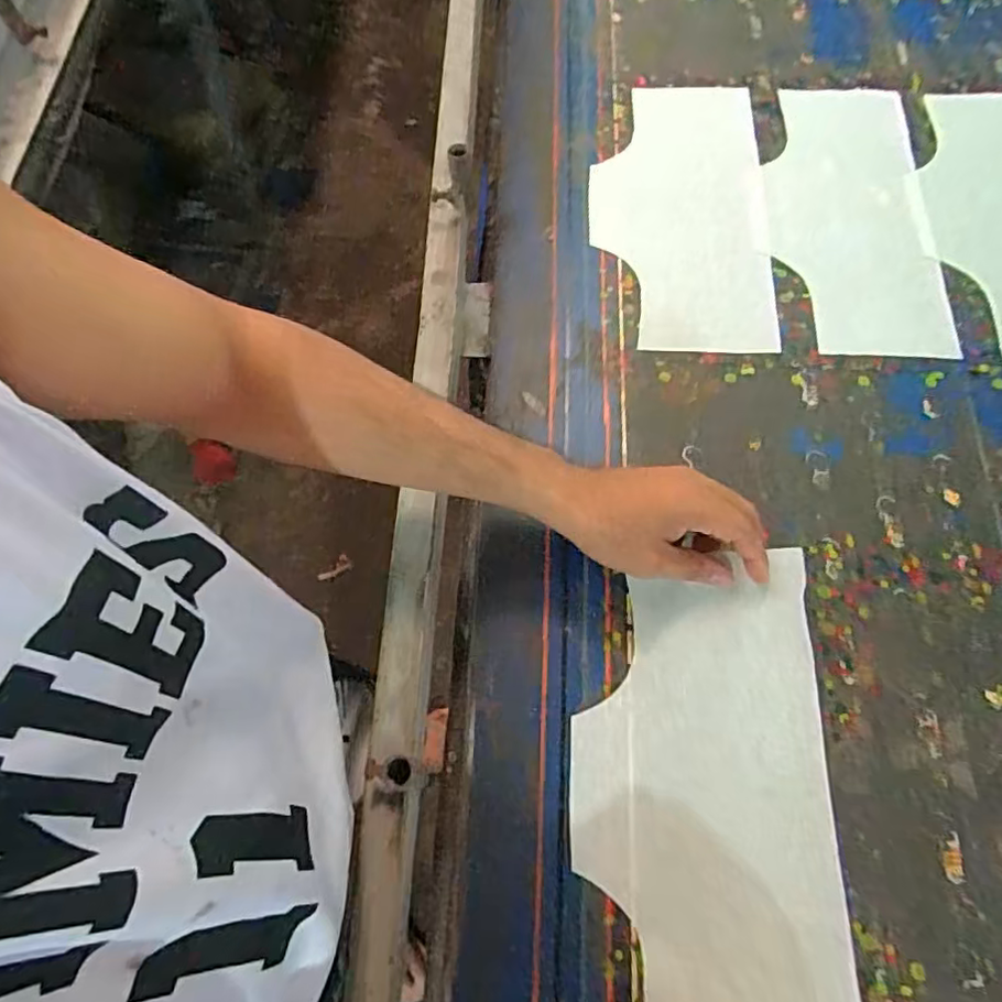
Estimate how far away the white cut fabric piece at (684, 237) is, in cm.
62.8
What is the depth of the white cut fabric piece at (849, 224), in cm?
63.0
